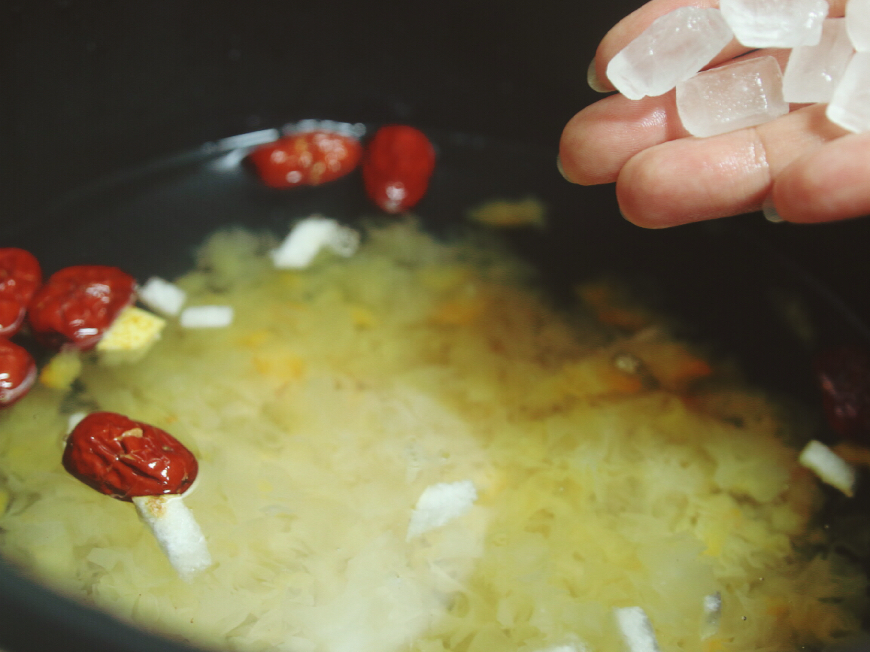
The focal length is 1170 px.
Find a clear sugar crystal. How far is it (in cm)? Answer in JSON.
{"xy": [669, 52], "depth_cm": 20.4}
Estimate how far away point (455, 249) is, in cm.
26.9
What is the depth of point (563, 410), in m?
0.24
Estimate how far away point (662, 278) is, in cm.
26.4
